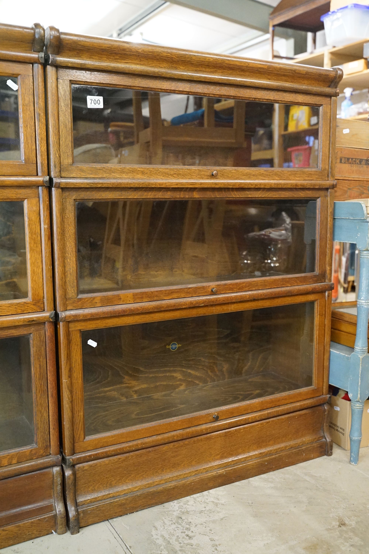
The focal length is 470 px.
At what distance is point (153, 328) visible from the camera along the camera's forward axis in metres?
1.74

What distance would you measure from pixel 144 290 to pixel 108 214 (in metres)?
0.29

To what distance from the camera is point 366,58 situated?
3.47 meters

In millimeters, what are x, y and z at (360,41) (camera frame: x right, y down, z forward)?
(1285, -1722, 3420)

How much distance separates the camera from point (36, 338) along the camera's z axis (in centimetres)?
149

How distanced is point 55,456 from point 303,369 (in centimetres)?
110

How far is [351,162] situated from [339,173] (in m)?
0.08

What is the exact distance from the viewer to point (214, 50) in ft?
19.6

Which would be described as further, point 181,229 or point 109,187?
point 181,229

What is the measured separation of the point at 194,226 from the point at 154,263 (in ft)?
0.72

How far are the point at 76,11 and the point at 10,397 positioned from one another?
4403 millimetres

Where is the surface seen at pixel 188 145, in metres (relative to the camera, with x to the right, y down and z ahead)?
(0.02, -0.49, 1.74)

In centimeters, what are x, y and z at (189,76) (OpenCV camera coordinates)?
(2, -69, 161)

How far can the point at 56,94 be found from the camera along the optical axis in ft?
4.62

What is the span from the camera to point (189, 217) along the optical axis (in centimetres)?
180

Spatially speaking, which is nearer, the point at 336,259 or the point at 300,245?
the point at 300,245

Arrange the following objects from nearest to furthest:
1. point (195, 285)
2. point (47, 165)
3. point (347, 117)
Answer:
point (47, 165) → point (195, 285) → point (347, 117)

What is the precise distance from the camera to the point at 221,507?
1.71 m

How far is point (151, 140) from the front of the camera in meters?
1.64

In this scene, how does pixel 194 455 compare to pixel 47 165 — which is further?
pixel 194 455

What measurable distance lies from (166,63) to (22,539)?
5.38 feet

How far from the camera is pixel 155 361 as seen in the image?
1.84 metres

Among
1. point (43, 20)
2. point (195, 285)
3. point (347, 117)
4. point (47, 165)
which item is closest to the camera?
point (47, 165)
